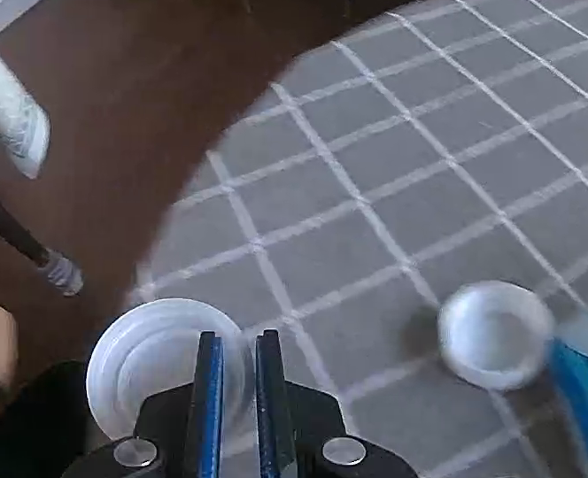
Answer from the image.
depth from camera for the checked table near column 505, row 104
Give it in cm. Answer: 21.6
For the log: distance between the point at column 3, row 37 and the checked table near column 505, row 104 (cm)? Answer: 198.8
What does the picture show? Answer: It shows a gripper above a grey, grid-patterned surface holding white round objects, with a brown floor beyond.
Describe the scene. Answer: A gripper with two dark fingers points over a grey surface with a pale grid pattern. A round white dish-like object is near the gripper, and a small white round container sits to the right beside something blue. Beyond the curved edge is a brown floor, with parts of people's legs and feet at the left.
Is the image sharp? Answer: No, somewhat blurry.
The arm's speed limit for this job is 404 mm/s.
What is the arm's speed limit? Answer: The arm's speed limit is 404 mm/s.
